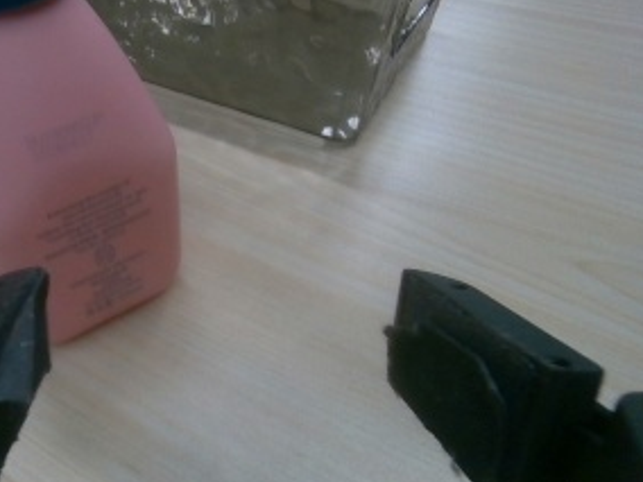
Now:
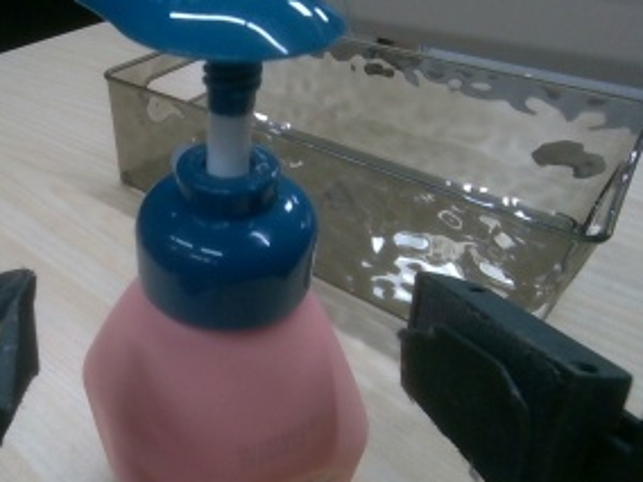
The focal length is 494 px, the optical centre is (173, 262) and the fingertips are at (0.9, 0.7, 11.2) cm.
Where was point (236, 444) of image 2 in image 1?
[22, 134]
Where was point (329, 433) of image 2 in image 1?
[120, 138]
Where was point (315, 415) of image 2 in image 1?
[98, 112]
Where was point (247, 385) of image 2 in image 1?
[27, 78]
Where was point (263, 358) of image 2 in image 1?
[33, 42]
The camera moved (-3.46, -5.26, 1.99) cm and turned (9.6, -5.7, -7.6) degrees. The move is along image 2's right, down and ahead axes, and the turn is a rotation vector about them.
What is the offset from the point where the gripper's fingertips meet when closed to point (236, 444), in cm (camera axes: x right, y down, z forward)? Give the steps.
Match in image 1: (22, 134)
Lens distortion: small
With the camera's turn undone = (22, 134) rotated by (-9.6, 5.7, 7.6) degrees = (90, 207)
Disparity in y = 207 − 444 = -237 px
Pixels from centre = 207 − 262 = -55 px
Depth = (focal length × move down − pixels from centre × move ahead) / disparity = (494 × (-5.26) − (-55) × 1.99) / (-237) = (-2598.44 − (-109.45)) / (-237) = -2488.99 / (-237) = 10.5 cm
Right of the camera = (x − centre x) × depth / focal length = (236 − 173) × 10.5 / 494 = 1.3 cm
Down from the camera = (y − centre y) × depth / focal length = (444 − 262) × 10.5 / 494 = 3.9 cm
Offset = (right, down, depth) − fingertips = (1.3, 3.9, 10.5) − (0.9, 0.7, 11.2) = (0.4, 3.2, -0.7) cm
Is that point where the fingertips would close? no
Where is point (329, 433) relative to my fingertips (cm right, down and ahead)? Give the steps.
Match in image 1: (120, 138)
Lens distortion: small
With the camera's turn undone = (120, 138) rotated by (-9.6, 5.7, 7.6) degrees = (181, 221)
Disparity in y = 221 − 433 = -212 px
Pixels from centre = 221 − 262 = -41 px
Depth = (focal length × move down − pixels from centre × move ahead) / disparity = (494 × (-5.26) − (-41) × 1.99) / (-212) = (-2598.44 − (-81.59)) / (-212) = -2516.85 / (-212) = 11.9 cm
Right of the camera = (x − centre x) × depth / focal length = (329 − 173) × 11.9 / 494 = 3.8 cm
Down from the camera = (y − centre y) × depth / focal length = (433 − 262) × 11.9 / 494 = 4.1 cm
Offset = (right, down, depth) − fingertips = (3.8, 4.1, 11.9) − (0.9, 0.7, 11.2) = (2.9, 3.4, 0.7) cm
Is that point where the fingertips would close? no
